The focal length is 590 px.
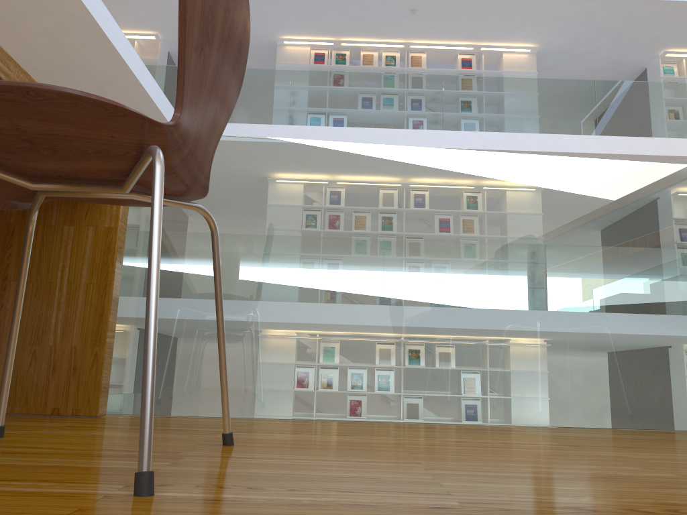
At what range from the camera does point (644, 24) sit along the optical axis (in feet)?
25.4

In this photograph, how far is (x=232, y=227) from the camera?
161 centimetres

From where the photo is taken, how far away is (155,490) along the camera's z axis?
21.7 inches

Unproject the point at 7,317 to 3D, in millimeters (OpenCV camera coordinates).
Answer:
(-804, 143, 1421)

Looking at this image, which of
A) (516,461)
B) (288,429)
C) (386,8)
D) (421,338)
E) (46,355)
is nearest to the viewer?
(516,461)

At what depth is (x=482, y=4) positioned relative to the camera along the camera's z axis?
7.44 metres

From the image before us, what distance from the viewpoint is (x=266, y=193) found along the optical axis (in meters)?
1.64

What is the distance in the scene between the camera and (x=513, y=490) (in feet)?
2.01

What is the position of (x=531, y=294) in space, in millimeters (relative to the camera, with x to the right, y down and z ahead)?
(521, 103, 1647)

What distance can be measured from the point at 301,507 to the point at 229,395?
1.07m

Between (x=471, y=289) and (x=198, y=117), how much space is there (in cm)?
104

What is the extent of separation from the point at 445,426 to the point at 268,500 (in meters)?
1.05

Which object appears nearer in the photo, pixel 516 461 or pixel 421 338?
pixel 516 461

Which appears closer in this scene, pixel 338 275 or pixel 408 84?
pixel 338 275

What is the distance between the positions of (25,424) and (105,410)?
0.26 meters

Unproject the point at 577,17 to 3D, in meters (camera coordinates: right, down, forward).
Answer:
(3.01, -3.09, 7.63)

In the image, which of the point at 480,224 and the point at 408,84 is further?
the point at 408,84

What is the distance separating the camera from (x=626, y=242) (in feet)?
5.59

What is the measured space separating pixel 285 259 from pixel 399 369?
0.42 meters

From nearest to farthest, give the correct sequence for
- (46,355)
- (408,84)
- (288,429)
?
(288,429) → (46,355) → (408,84)

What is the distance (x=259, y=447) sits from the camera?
911 mm

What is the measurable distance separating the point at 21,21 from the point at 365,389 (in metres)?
4.88

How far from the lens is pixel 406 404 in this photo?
156 centimetres
